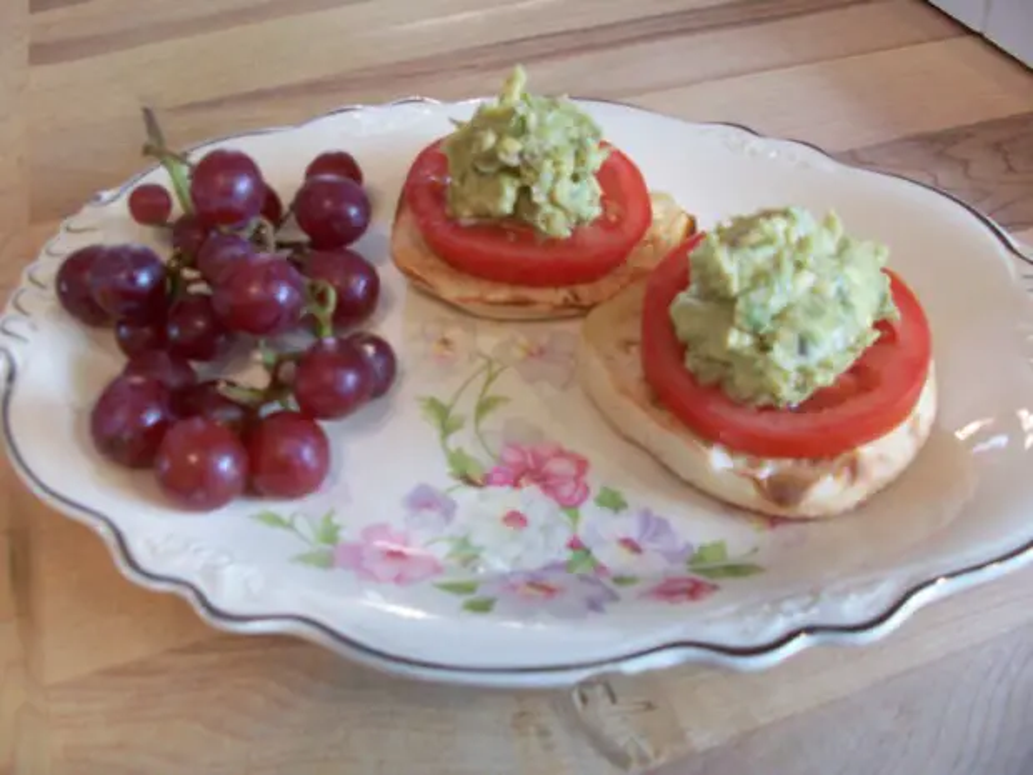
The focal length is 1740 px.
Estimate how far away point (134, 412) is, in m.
0.434
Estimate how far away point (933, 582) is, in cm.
40.3
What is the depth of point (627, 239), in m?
0.486
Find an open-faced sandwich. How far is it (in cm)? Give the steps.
Pixel: (768, 365)
Edges: (582, 335), (935, 392)
Size in pixels = √((935 - 582)² + (392 - 335)²) = 358 px
Physical size ≈ 9.0 cm
Depth = focal length × physical size / size in pixels = 1740 × 9.0 / 358 = 43.7 cm
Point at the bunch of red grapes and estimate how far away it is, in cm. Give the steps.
Pixel: (227, 309)
Edges: (190, 509), (257, 165)
Size in pixels = √((257 - 190)² + (509 - 165)²) = 350 px
Physical size ≈ 9.2 cm
Depth = focal length × physical size / size in pixels = 1740 × 9.2 / 350 = 45.7 cm
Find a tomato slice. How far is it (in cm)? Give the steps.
Pixel: (805, 422)
Edges: (642, 362), (918, 395)
Size in pixels = √((918 - 642)² + (395 - 362)²) = 278 px
Physical size ≈ 7.0 cm
Depth = focal length × physical size / size in pixels = 1740 × 7.0 / 278 = 43.8 cm
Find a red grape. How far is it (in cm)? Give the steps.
Pixel: (260, 297)
Edges: (215, 309), (304, 285)
Size in pixels = √((304 - 215)² + (309 - 285)²) = 92 px
Physical size ≈ 2.4 cm
Depth = focal length × physical size / size in pixels = 1740 × 2.4 / 92 = 45.4 cm
